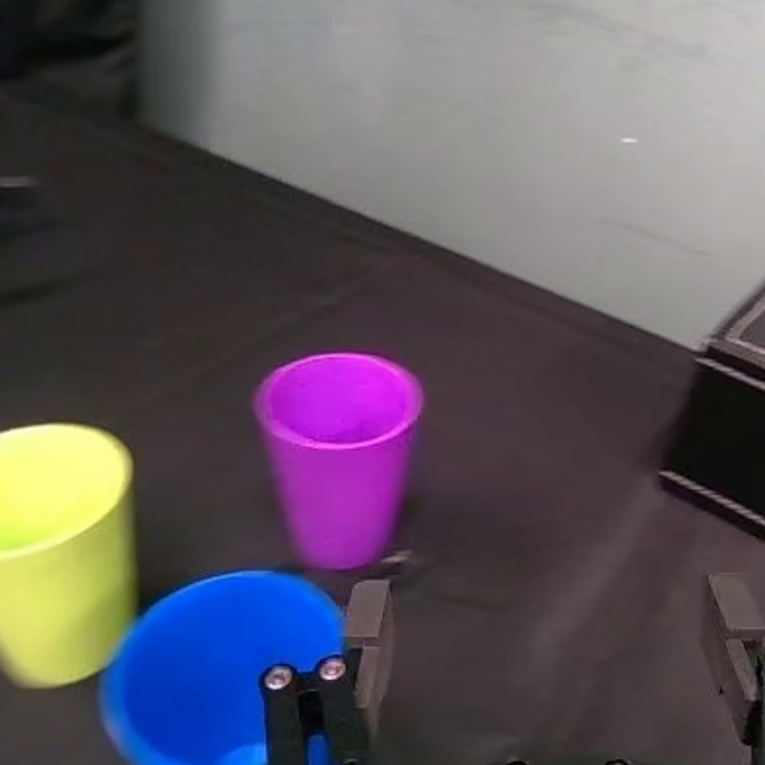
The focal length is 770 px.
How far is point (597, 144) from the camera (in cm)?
79.5
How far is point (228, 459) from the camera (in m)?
0.396
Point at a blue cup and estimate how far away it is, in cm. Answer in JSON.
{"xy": [183, 701], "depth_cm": 24.0}
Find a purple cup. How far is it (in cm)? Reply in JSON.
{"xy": [338, 414], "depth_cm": 35.5}
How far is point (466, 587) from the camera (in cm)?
34.5
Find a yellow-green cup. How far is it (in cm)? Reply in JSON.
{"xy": [18, 521], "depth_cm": 28.0}
